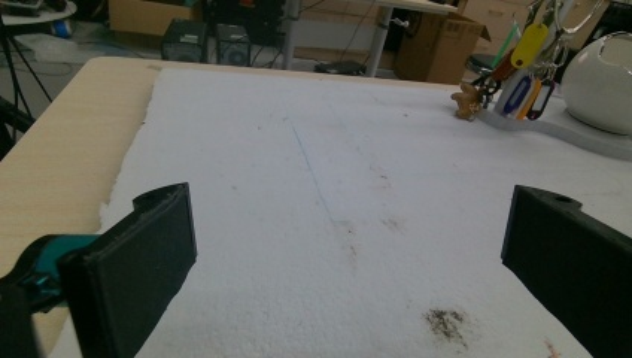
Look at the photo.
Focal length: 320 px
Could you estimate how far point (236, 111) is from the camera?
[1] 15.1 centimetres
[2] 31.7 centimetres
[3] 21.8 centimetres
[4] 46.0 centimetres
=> [2]
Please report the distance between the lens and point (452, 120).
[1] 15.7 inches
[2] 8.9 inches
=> [1]
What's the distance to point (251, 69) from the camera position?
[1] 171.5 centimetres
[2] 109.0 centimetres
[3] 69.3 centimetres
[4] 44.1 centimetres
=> [4]
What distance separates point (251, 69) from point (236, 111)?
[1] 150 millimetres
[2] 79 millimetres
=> [1]
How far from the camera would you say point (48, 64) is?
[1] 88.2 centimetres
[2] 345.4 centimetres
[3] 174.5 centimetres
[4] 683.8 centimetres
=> [3]
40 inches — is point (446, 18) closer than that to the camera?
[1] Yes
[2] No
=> [2]
